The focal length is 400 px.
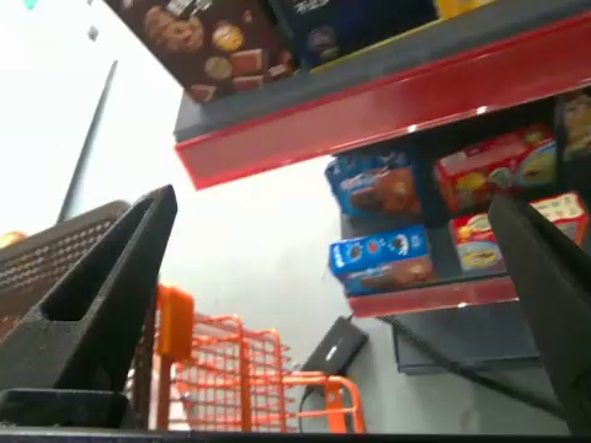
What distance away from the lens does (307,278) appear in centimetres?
117.7

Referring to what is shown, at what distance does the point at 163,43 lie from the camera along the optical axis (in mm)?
247

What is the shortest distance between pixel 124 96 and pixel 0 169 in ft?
2.442

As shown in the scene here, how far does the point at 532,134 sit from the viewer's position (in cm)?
47.0

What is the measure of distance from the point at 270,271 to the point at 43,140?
1.150 m

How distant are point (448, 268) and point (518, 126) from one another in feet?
0.633

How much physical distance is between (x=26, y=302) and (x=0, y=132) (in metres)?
1.400

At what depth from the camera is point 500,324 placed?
0.795 m

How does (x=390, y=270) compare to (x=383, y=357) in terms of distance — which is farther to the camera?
(x=383, y=357)

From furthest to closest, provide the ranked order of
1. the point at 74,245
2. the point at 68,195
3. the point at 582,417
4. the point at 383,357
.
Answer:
the point at 68,195 → the point at 383,357 → the point at 74,245 → the point at 582,417

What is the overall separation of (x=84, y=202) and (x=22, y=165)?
0.930 feet

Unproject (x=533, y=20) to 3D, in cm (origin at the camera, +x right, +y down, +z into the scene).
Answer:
(12.0, -10.2, 20.3)

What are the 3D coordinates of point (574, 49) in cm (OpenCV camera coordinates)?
(14.1, -8.7, 20.3)

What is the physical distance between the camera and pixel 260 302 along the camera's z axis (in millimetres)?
1210

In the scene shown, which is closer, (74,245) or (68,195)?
(74,245)

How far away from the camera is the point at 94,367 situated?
0.080 meters

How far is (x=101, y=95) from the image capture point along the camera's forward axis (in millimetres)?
1963

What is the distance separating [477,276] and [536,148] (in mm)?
166

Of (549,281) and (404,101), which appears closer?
(549,281)

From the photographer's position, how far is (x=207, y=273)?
4.397 ft

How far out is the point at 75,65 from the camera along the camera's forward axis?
1863 millimetres

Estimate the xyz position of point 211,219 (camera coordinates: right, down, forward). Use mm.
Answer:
(-295, -5, 1442)

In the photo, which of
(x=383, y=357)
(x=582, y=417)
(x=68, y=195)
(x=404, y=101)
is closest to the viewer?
(x=582, y=417)
